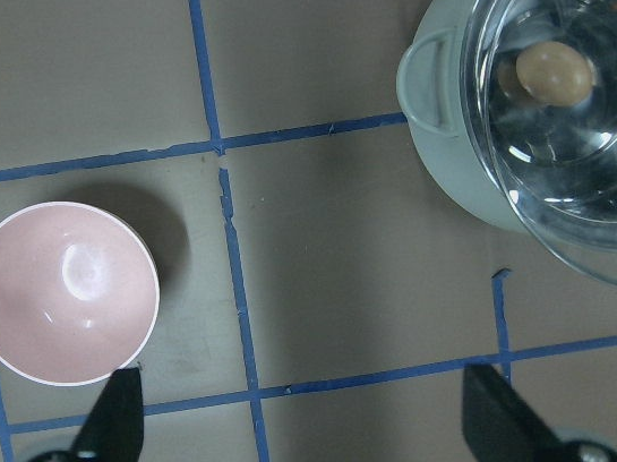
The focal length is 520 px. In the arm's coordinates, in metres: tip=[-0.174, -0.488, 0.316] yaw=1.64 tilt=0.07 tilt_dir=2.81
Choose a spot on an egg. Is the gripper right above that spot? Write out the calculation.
Egg: at (555, 74)
Going straight down, the gripper lands at: (265, 237)
Error right in the image ~ 0.218 m
Error up in the image ~ 0.128 m
Image right, in the arm's axes = (cos(yaw), sin(yaw)) = (cos(1.64), sin(1.64)) = (-0.069, 0.998)
Image up, in the arm's axes = (-sin(yaw), cos(yaw)) = (-0.998, -0.069)
Move = error right * image right + error up * image up = 0.218 * (-0.069, 0.998) + 0.128 * (-0.998, -0.069) = (-0.143, 0.209) m
Target = tip + move = (-0.174, -0.488) + (-0.143, 0.209) = (-0.317, -0.279) m
Distance to move = sqrt((-0.143)**2 + 0.209**2) = 0.253 m
Lined up (within 0.02 m)? 0.253 >= 0.02, so no
